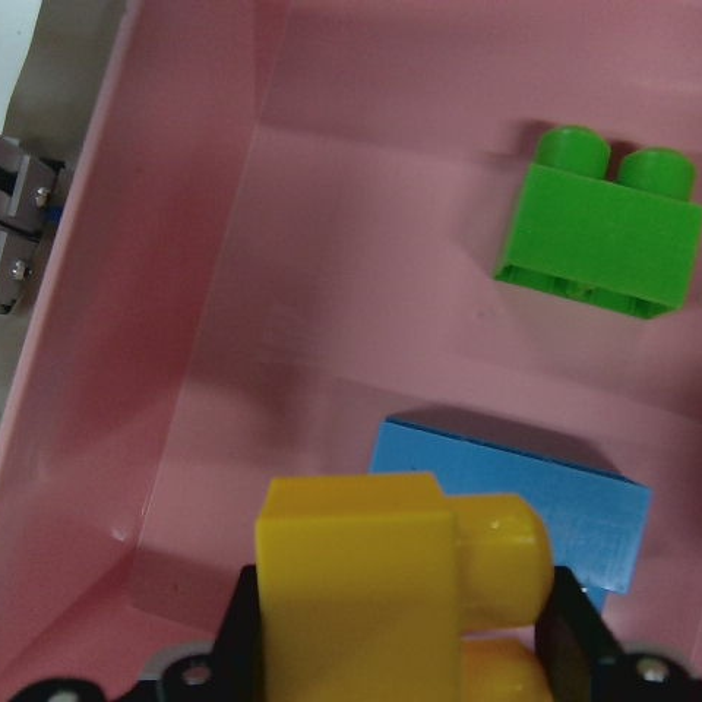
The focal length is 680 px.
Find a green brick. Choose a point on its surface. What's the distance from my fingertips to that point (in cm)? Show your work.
Where the fingertips would meet: at (411, 597), depth ≈ 16.0 cm
Green brick: at (600, 242), depth ≈ 23.8 cm
Forward = object depth - fingertip depth = 23.8 - 16.0 = 7.8 cm
Right of the fingertips ≈ 7.2 cm
Down from the fingertips ≈ -9.7 cm
Total distance = sqrt(forward^2 + right^2 + down^2) = sqrt(7.8^2 + 7.2^2 + (-9.7)^2) = 14.4 cm
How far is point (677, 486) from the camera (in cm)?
26.2
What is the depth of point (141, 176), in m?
0.210
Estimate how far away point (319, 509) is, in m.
0.128
